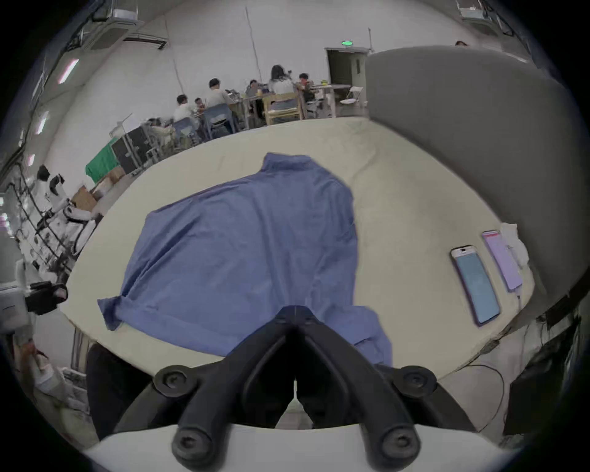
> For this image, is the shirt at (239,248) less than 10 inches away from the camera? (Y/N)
N
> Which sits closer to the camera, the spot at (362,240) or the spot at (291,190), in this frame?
the spot at (362,240)
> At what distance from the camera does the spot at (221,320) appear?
9.7 inches
